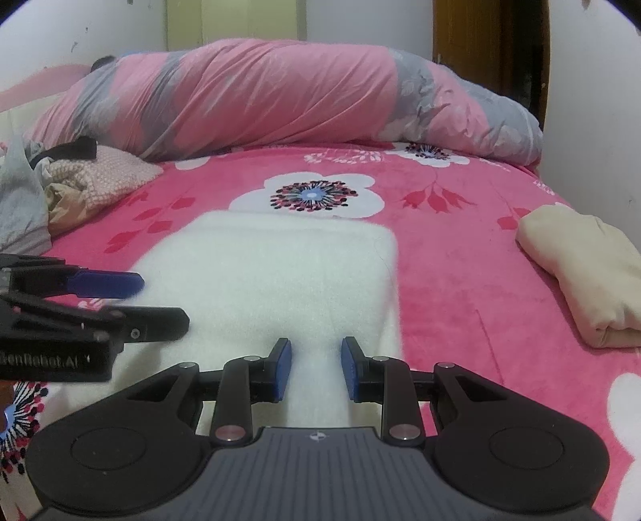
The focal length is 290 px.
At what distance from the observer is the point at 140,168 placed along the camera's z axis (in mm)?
632

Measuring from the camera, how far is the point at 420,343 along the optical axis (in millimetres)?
225

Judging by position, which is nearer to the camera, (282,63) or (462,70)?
(282,63)

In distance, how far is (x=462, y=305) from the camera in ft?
0.86

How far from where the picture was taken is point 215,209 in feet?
1.53

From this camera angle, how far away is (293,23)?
153.3 cm

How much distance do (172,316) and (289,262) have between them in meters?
0.08

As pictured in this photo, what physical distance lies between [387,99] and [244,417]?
76.3 centimetres

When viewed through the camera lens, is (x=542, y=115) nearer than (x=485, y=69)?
Yes

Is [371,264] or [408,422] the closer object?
[408,422]

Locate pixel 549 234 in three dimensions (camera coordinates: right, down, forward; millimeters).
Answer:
(291, -52, 293)

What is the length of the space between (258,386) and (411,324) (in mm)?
179

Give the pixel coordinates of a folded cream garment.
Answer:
(589,276)

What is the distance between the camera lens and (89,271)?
0.15m

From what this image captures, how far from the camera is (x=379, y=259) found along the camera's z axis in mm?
190

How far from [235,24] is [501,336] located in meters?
2.35

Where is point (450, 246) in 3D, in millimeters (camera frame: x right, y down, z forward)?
(167, -37, 355)

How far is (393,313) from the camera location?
172 mm

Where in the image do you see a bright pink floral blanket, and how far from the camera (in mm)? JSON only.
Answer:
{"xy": [460, 273], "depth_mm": 307}
